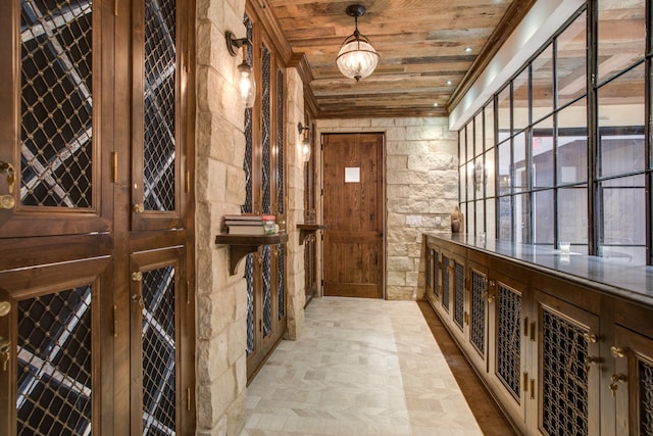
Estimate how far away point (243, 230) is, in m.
1.785
